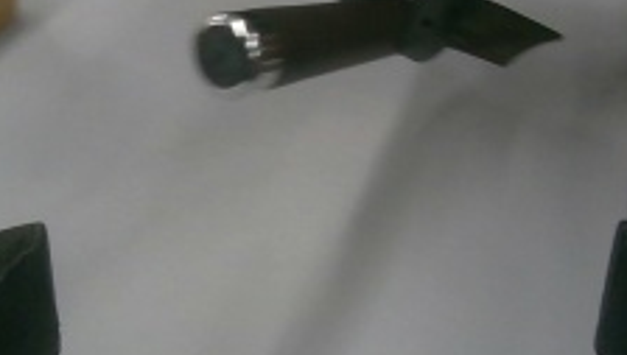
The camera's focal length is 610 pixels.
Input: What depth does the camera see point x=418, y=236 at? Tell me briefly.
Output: Point x=418, y=236 has a depth from the camera of 250 mm.
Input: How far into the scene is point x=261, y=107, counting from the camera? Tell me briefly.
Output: Point x=261, y=107 lies at roughly 295 mm from the camera.
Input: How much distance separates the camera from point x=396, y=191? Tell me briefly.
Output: Point x=396, y=191 lies at roughly 267 mm from the camera.
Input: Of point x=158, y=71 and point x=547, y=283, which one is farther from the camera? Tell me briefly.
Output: Between point x=547, y=283 and point x=158, y=71, the greater distance from the camera belongs to point x=158, y=71.
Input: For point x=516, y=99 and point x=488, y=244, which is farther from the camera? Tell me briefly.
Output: Of point x=516, y=99 and point x=488, y=244, the camera is farther from point x=516, y=99.
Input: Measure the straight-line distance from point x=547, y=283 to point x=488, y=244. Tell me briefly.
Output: The distance from point x=547, y=283 to point x=488, y=244 is 26 mm.
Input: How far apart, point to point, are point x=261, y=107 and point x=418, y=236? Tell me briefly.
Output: From point x=261, y=107 to point x=418, y=236 it is 100 mm.
